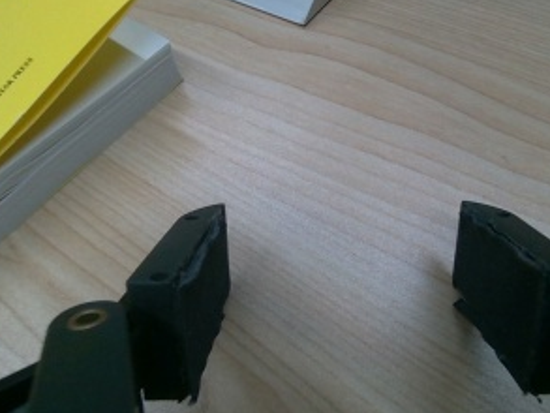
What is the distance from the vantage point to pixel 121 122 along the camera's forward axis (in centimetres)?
13.5

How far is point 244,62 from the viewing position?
0.499 feet

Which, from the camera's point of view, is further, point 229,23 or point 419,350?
point 229,23

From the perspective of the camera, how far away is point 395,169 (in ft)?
0.40

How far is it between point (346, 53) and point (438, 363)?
111 mm

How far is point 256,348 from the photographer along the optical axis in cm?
10.0

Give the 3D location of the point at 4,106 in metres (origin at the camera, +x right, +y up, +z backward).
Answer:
(-0.069, 0.026, -0.111)

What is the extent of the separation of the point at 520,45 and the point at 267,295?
0.440 feet

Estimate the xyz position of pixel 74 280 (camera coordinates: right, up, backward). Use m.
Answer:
(-0.053, -0.020, -0.113)

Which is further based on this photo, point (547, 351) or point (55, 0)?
point (55, 0)

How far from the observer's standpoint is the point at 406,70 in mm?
144

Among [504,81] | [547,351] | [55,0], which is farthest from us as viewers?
[504,81]

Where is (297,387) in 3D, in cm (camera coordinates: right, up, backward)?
(0.5, -4.2, -9.5)

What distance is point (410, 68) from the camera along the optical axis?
14.5 centimetres

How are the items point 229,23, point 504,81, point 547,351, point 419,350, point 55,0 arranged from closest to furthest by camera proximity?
point 547,351 → point 419,350 → point 55,0 → point 504,81 → point 229,23

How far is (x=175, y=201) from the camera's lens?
0.12 metres

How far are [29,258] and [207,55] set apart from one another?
0.09 meters

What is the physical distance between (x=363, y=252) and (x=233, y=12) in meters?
0.12

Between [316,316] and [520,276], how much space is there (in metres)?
0.05

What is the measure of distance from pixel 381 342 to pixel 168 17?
5.83 inches

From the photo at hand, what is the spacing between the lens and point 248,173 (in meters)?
0.13

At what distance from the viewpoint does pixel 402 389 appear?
0.09 m

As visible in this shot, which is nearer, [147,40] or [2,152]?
[2,152]
